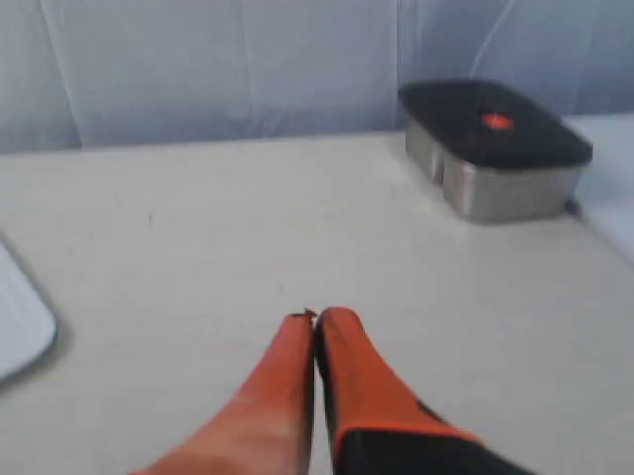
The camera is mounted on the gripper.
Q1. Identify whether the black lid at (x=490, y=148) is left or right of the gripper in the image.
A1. right

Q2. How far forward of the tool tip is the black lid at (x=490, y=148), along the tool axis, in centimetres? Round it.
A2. 38

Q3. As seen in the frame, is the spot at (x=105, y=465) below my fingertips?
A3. yes

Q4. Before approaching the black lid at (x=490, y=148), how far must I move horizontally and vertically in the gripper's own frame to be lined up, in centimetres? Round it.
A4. right 18, down 3

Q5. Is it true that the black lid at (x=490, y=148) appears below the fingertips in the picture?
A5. no

